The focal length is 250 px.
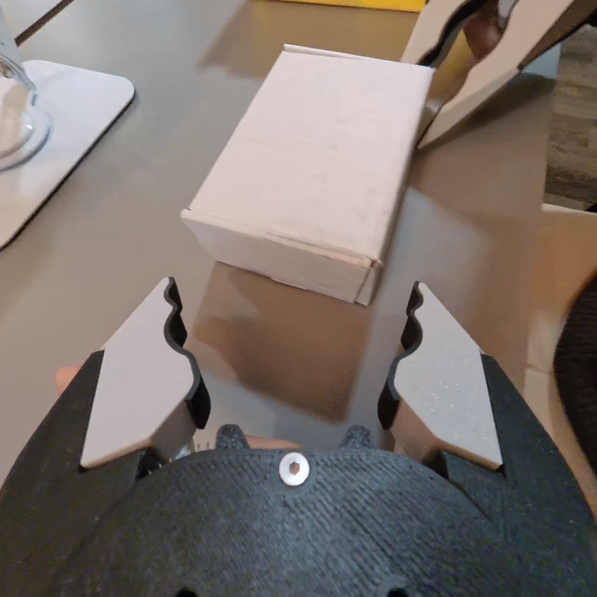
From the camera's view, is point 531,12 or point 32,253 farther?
point 32,253

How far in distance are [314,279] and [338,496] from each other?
115 mm

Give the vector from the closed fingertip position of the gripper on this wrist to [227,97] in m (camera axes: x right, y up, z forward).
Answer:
(-0.070, 0.185, 0.096)

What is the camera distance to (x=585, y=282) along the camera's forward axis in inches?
9.41

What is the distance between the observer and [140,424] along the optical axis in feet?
0.202

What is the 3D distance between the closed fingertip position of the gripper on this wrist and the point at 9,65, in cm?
35.8

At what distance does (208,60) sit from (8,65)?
0.611 feet

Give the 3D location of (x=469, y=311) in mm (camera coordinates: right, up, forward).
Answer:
(110, -8, 161)

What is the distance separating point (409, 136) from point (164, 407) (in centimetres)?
17.3

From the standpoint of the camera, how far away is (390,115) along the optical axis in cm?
14.9

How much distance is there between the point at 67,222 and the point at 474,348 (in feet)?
0.949

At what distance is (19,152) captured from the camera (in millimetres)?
226

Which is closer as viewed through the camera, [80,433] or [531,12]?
[80,433]

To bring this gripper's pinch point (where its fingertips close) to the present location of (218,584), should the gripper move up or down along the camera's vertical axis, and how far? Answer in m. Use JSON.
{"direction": "down", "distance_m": 0.057}

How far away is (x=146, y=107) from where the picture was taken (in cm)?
25.0

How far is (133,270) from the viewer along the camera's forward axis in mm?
187

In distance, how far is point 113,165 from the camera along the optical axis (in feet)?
0.740

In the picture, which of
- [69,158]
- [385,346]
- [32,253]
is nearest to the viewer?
[385,346]

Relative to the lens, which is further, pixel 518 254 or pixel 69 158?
pixel 69 158

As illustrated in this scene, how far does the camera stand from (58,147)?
23.2 centimetres

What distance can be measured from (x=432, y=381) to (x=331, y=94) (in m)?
0.176

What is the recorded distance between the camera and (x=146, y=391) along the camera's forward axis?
69 millimetres

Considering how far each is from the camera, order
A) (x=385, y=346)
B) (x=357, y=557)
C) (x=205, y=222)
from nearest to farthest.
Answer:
(x=357, y=557) < (x=205, y=222) < (x=385, y=346)

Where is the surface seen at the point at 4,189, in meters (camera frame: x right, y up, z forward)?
(-0.256, 0.095, 0.218)

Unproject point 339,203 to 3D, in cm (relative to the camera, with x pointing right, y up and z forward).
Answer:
(2.1, 4.9, 13.0)

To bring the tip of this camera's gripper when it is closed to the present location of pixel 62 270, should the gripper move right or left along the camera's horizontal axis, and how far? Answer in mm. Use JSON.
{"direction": "left", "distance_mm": 180}

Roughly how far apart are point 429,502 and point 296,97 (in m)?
0.203
